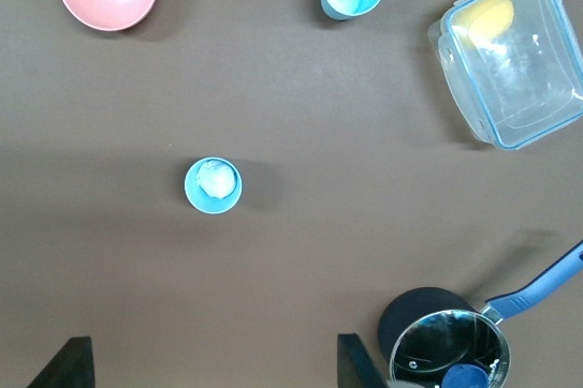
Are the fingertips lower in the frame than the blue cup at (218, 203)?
yes
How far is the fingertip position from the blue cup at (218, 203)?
439mm
